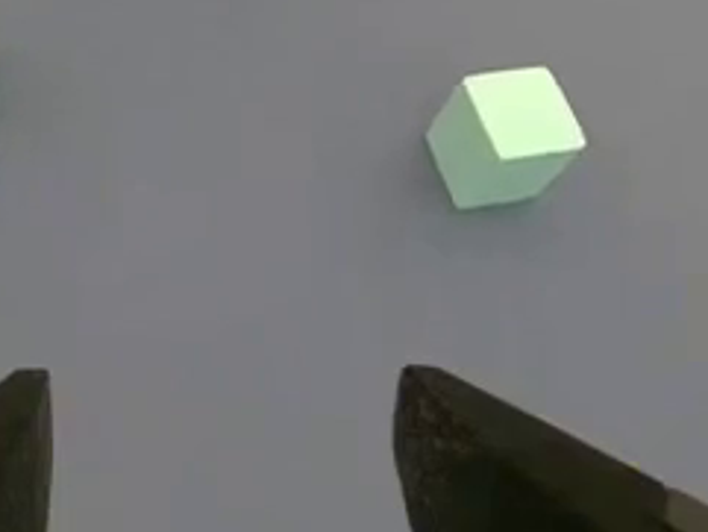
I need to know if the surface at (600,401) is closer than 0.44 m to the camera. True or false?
true
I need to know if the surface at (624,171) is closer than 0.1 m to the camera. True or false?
false
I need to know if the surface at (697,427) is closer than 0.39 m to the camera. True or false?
true
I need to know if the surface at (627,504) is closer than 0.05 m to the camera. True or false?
false
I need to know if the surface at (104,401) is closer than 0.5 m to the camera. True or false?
true
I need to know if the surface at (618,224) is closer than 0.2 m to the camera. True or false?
false
